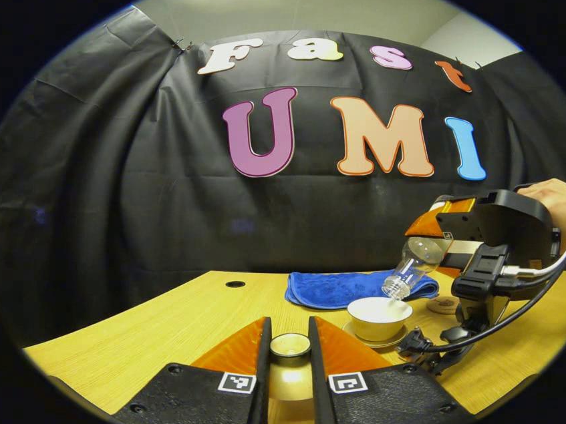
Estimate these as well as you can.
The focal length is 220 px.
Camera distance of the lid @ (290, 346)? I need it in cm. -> 10.0 centimeters
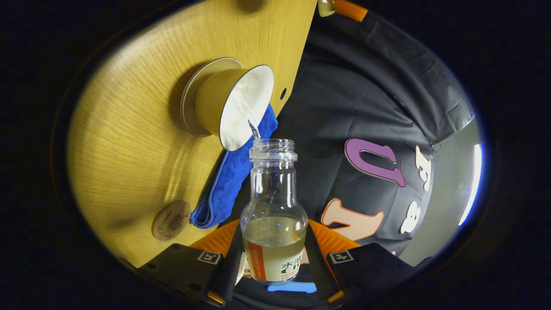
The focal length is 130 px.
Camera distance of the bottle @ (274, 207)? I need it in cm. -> 10.1 centimeters
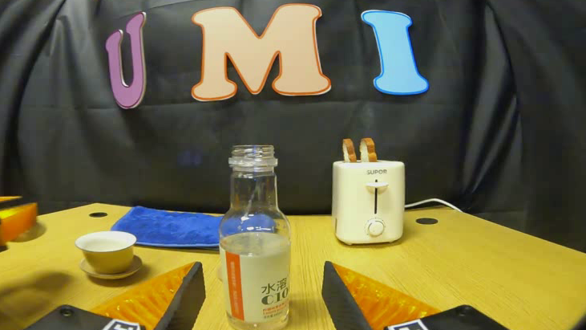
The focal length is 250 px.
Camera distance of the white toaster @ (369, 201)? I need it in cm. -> 40.1 centimeters
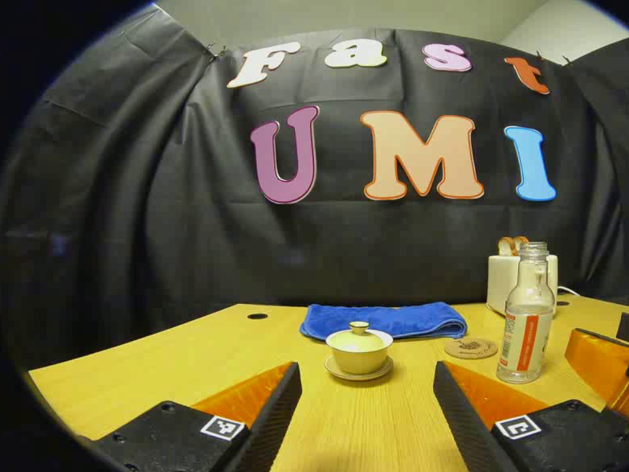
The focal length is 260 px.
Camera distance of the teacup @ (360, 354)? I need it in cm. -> 26.5 centimeters
